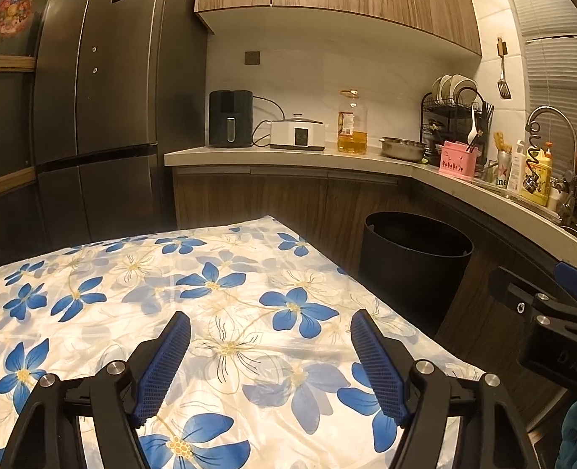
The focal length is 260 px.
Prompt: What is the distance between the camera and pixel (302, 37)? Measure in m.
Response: 1.198 meters

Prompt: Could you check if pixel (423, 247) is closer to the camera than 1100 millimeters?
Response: yes

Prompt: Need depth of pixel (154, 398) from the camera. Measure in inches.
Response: 2.5 inches

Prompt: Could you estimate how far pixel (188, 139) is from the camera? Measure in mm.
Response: 1142 millimeters

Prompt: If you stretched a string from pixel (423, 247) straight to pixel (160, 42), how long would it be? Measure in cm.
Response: 108.3 centimeters

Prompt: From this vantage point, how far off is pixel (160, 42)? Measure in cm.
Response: 68.3 centimeters

